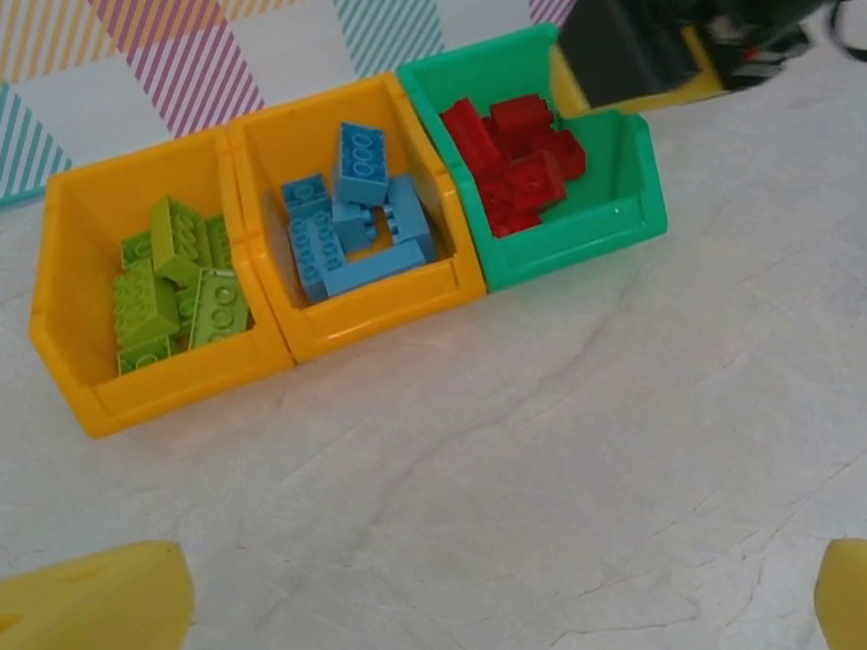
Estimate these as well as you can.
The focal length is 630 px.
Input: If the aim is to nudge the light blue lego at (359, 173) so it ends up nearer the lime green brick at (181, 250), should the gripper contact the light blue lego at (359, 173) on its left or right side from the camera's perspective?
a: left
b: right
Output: b
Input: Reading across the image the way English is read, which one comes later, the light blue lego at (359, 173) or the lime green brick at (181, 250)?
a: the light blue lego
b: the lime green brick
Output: a
